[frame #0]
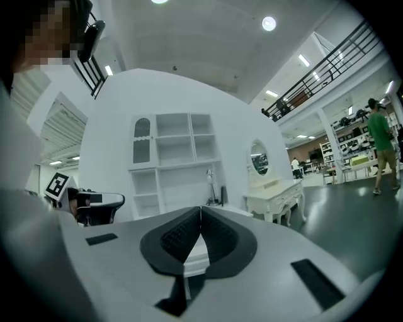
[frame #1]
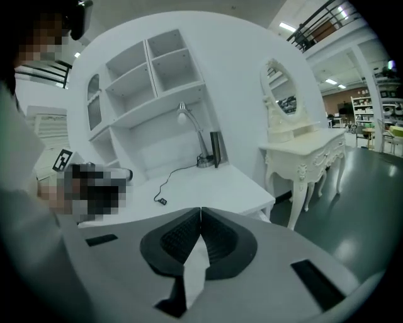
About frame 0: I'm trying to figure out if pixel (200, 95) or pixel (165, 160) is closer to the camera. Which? Looking at pixel (200, 95) and pixel (165, 160), the camera sits closer to pixel (165, 160).
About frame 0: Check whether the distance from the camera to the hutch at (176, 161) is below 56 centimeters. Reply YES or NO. NO
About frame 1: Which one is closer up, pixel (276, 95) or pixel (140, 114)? Out of pixel (276, 95) and pixel (140, 114), closest to the camera is pixel (140, 114).
